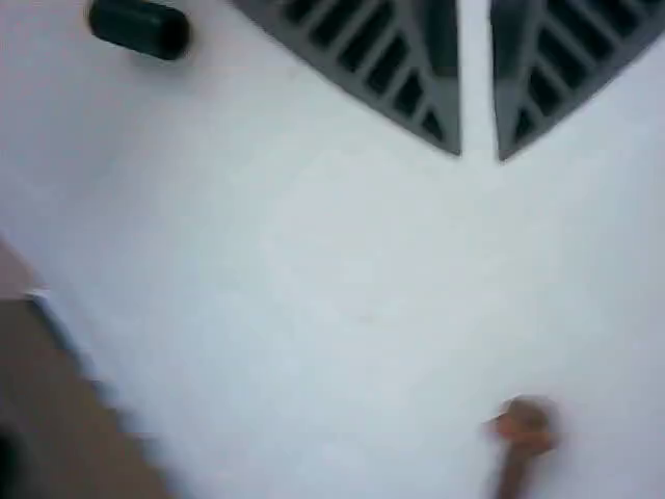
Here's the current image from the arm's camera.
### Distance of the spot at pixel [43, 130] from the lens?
Measured from the camera, the spot at pixel [43, 130] is 8.7 in away.

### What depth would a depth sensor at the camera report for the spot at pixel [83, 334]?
The camera is separated from the spot at pixel [83, 334] by 9.2 in.

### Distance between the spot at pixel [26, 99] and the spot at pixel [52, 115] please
The 3D distance between the spot at pixel [26, 99] and the spot at pixel [52, 115] comes to 0.5 in.

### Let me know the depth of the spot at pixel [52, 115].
Seen from the camera, the spot at pixel [52, 115] lies at a depth of 8.8 in.

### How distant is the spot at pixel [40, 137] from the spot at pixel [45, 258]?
In the real scene, the spot at pixel [45, 258] and the spot at pixel [40, 137] are separated by 2.2 in, point to point.

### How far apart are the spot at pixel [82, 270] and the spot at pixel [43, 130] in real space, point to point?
Measured point to point, the spot at pixel [82, 270] and the spot at pixel [43, 130] are 2.7 in apart.

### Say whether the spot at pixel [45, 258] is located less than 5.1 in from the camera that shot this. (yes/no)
No.

